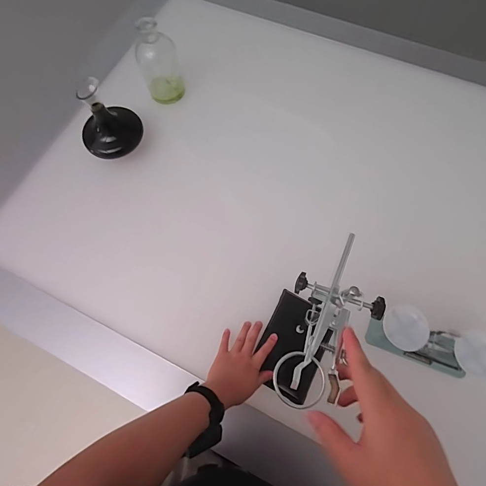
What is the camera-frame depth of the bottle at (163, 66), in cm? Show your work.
Edges: (147, 17), (168, 104)
Physical span across the line of sight ≈ 23.2 cm
Apparent span = √((168 − 147)² + (104 − 17)²) = 89 px
Focal length ≈ 320 px
Distance from the camera = focal length × physical span ÷ apparent span = 320 × 23.2 ÷ 89 = 83.4 cm
